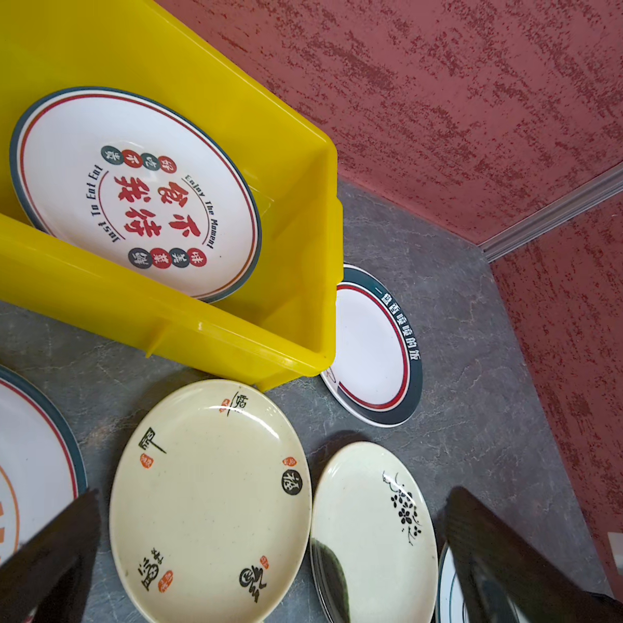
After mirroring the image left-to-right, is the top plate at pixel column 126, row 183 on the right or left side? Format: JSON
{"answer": "right"}
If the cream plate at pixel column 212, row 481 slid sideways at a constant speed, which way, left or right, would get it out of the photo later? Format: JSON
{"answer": "right"}
